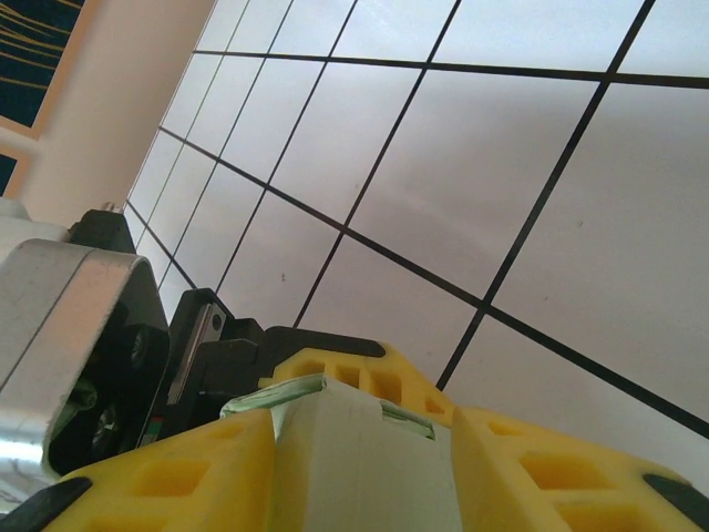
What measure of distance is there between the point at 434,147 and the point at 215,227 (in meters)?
0.210

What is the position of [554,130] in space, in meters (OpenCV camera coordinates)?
(0.081, -0.057, 0.176)

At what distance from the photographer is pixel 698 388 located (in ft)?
0.407

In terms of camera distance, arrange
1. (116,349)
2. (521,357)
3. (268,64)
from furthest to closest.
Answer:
(268,64), (521,357), (116,349)

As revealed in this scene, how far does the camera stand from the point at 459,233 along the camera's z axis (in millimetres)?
194

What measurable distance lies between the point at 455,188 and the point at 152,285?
0.480 ft

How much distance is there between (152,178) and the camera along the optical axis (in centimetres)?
50.1

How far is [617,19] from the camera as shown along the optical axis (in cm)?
17.0

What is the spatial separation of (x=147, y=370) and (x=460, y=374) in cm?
11.9

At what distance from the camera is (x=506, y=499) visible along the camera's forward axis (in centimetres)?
6.1

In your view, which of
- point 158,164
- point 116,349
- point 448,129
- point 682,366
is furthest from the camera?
point 158,164

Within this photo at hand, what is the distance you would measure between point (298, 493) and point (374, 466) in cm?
1.7

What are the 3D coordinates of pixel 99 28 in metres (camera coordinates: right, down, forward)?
(-0.305, -0.290, 0.518)

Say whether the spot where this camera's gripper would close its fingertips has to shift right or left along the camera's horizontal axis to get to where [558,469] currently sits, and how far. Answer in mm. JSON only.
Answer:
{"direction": "right", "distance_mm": 31}

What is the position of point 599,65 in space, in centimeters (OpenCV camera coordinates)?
(9.6, -8.0, 17.0)

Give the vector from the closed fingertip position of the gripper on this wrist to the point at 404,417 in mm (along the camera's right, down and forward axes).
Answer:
(10, 2, 15)

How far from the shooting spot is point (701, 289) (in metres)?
0.130

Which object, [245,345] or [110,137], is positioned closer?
[245,345]

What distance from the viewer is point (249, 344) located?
0.454ft

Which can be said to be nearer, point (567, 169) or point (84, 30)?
point (567, 169)

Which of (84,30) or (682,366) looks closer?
(682,366)

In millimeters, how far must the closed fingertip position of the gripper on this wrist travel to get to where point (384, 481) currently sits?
11

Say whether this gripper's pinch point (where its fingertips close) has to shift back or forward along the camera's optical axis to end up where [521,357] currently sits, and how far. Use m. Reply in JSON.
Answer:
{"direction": "forward", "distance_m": 0.068}

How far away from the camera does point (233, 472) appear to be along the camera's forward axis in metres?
0.066

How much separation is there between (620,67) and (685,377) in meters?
0.115

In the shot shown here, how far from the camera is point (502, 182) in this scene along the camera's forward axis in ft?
0.611

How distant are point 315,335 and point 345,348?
11 millimetres
